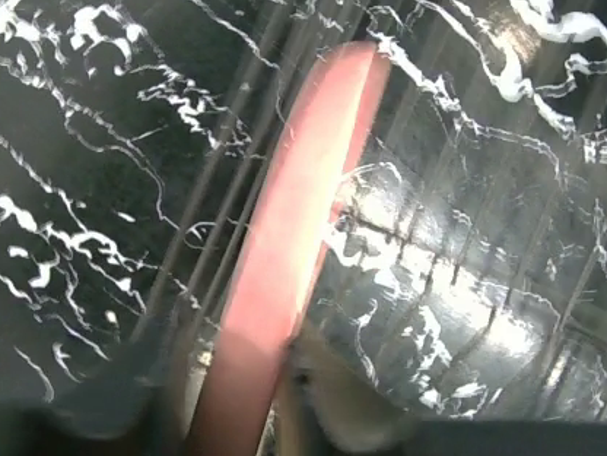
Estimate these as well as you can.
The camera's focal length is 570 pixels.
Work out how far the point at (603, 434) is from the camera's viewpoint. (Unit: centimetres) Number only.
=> 3.5
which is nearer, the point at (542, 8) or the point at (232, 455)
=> point at (232, 455)
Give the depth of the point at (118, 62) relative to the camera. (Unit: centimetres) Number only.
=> 32.5
